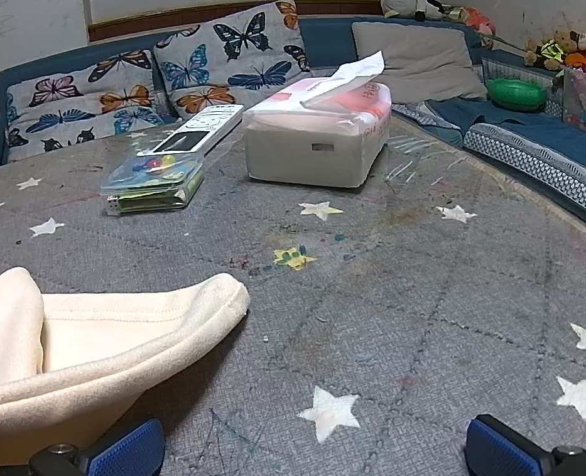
The distance between the lens and the surface at column 490, row 346 is 18.1 cm.
The difference in camera distance, the surface at column 62, row 154 minus the surface at column 371, row 360, is 28.4 cm.
The distance from the camera to the surface at column 507, row 191 comes out to 32.3 cm.
Along the camera's viewing axis, the surface at column 273, row 143 is 32.3 cm out.
